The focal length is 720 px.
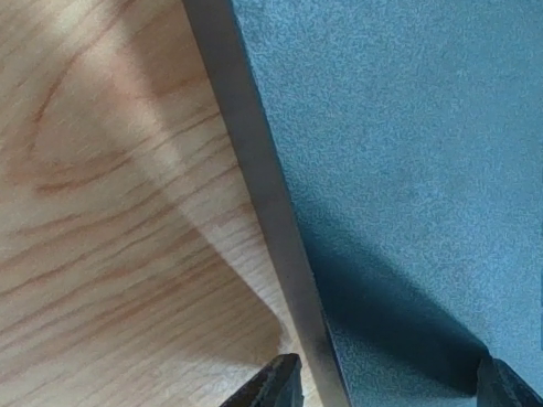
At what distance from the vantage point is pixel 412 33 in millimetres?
95

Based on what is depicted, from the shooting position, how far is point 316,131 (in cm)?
9.7

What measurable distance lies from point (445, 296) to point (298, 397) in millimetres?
33

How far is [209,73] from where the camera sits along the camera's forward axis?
0.114 m

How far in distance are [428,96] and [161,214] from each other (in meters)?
0.049

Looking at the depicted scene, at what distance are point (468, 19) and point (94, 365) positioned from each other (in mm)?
87

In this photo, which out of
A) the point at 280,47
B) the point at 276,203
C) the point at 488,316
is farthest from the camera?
the point at 488,316

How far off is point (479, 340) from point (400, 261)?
1.26 inches

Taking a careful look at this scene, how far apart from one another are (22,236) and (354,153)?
5.3 centimetres

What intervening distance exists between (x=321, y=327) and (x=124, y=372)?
40mm

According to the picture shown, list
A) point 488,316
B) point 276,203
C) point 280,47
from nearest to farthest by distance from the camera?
point 280,47 → point 276,203 → point 488,316

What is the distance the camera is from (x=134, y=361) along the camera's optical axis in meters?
0.136

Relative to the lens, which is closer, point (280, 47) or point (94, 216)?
point (280, 47)

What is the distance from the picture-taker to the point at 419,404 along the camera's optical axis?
137 millimetres

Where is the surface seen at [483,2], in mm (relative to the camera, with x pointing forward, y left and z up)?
(97, -29, 27)

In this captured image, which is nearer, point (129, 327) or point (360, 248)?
point (360, 248)

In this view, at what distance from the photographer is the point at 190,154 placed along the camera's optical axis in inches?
4.72

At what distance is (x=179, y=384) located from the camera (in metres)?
0.143

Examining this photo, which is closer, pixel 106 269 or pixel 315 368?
pixel 106 269

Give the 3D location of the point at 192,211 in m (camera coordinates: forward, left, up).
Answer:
(0.125, 0.013, -0.002)

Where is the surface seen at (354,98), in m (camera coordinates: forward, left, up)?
(0.097, -0.011, 0.014)

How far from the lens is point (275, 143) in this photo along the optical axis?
0.096 meters

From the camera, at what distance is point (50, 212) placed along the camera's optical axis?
115 mm
